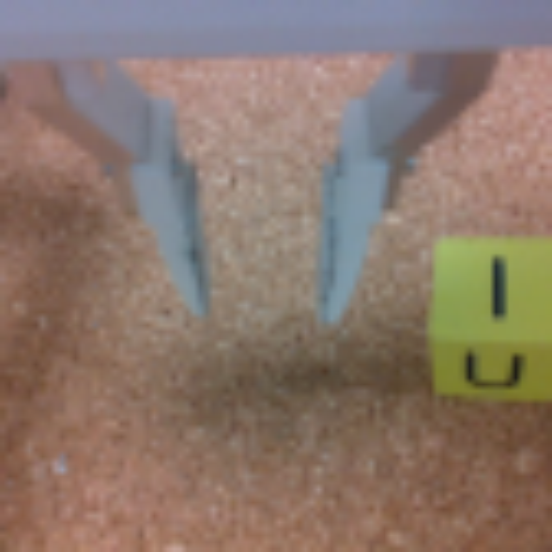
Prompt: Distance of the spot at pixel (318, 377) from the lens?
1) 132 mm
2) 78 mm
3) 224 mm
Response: 3

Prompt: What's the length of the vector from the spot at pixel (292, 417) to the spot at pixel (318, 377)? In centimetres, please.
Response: 1.6 cm

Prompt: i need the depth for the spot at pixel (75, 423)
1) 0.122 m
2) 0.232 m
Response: 2

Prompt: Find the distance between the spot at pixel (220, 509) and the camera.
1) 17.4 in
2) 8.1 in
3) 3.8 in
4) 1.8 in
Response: 2

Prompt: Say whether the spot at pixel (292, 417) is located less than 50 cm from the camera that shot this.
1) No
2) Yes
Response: 2

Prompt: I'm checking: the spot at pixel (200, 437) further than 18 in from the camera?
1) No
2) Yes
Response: 1

